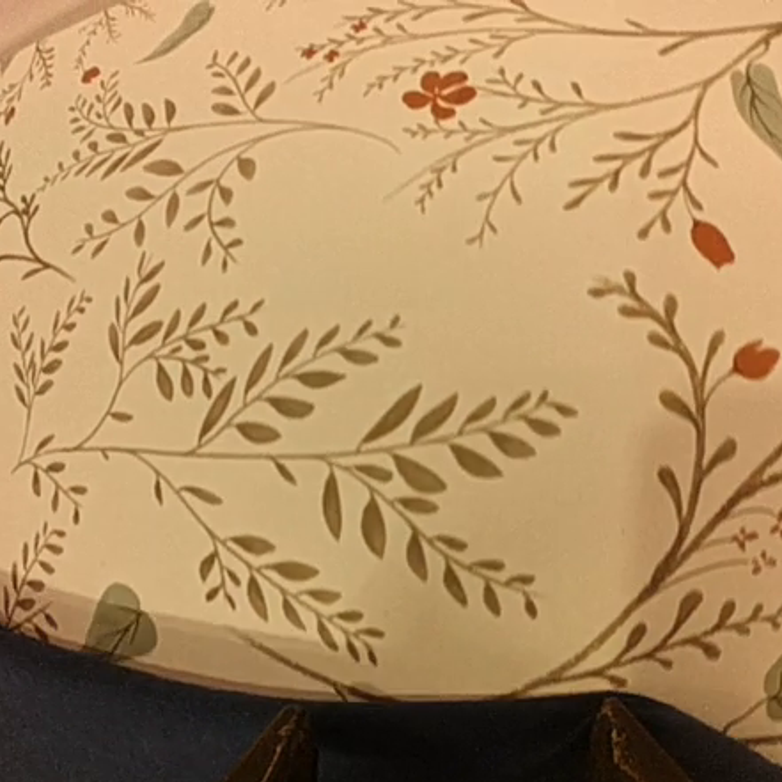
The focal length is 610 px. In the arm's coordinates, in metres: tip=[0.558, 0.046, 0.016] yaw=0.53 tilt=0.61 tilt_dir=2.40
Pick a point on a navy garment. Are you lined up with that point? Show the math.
Navy garment: pixel (32, 745)
Spot straight below the gripper: (459, 715)
Gap right in the picture ≈ -0.115 m
Gap up in the picture ≈ -0.028 m
Picture right, in the arm's axes = (cos(yaw), sin(yaw)) = (cos(0.53), sin(0.53)) = (0.863, 0.506)
Picture up, in the arm's axes = (-sin(yaw), cos(yaw)) = (-0.506, 0.863)
Move = gap right × picture right + gap up × picture up = -0.115 × (0.863, 0.506) + (-0.028) × (-0.506, 0.863) = (-0.085, -0.082) m
Target = tip + move = (0.558, 0.046) + (-0.085, -0.082) = (0.473, -0.036) m
Distance to move = √((-0.085)² + (-0.082)²) = 0.118 m
Lined up (within 0.02 m)? 0.118 ≥ 0.02, so no
